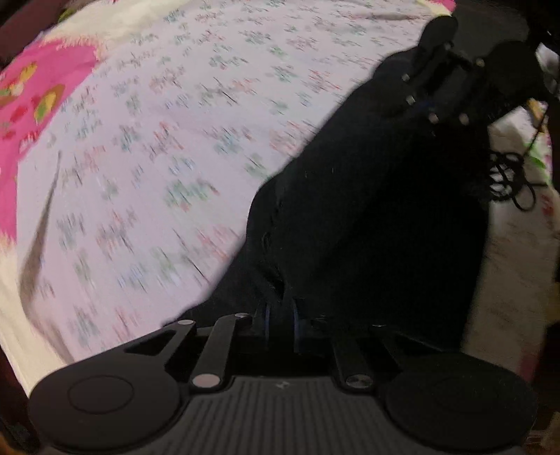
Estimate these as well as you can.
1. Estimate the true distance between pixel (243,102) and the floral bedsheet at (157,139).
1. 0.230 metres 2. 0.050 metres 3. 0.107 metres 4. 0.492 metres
3
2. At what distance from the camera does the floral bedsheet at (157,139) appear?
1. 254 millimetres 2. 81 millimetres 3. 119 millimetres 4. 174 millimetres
1
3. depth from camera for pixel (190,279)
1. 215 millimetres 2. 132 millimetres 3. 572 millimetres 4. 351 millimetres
1
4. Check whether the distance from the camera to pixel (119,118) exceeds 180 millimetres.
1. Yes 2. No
1
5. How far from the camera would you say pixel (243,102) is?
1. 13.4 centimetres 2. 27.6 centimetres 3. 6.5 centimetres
2
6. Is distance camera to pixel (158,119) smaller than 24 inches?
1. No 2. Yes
2
